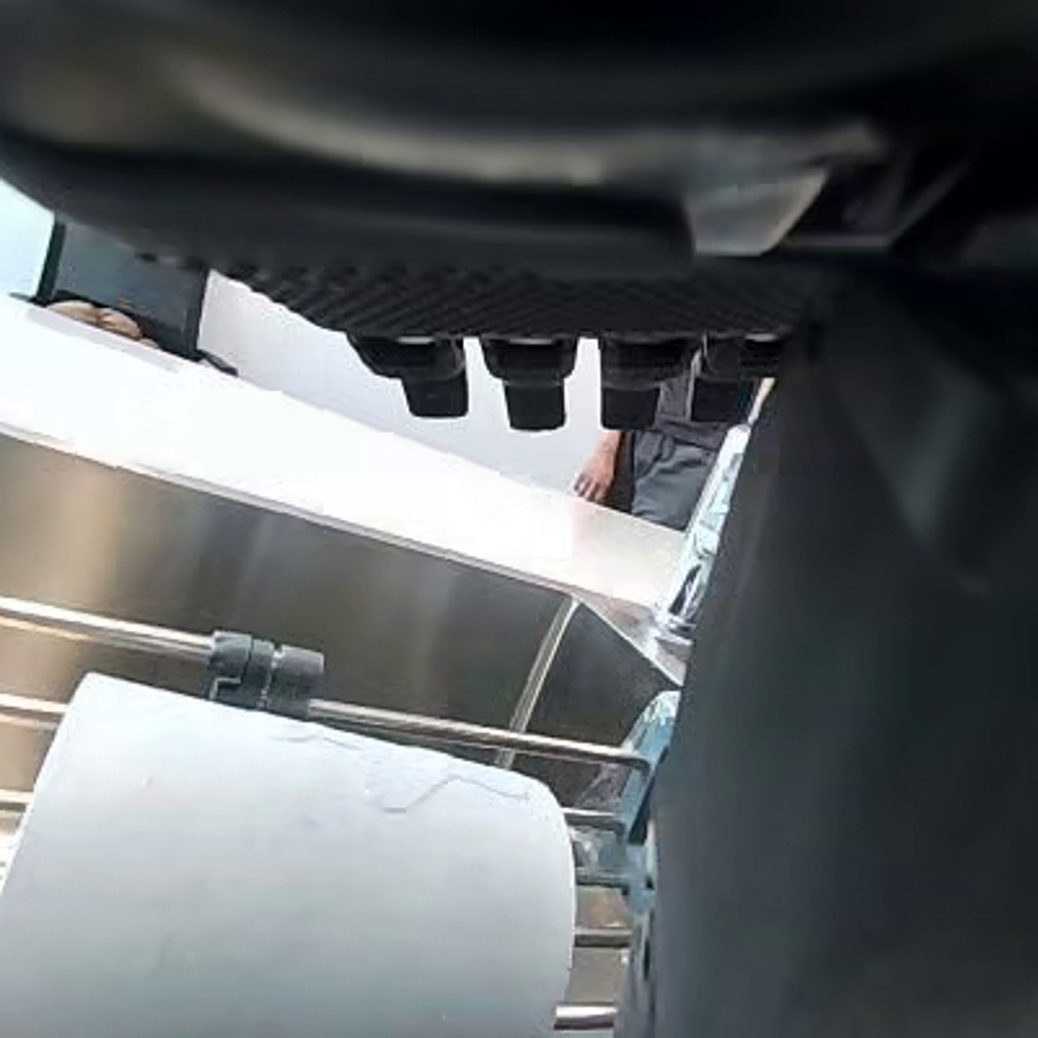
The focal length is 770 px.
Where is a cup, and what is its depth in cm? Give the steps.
Pixel: (260, 907)
Opposite edges: (0, 878), (557, 1004)
Apparent size = sqrt((557 - 0)^2 + (1004 - 878)^2) = 571 px
Physical size: about 10.2 cm
Depth = focal length * physical size / apparent size = 770 * 10.2 / 571 = 13.8 cm
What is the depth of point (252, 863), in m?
0.14
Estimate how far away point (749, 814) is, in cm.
6.3
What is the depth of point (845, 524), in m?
0.05
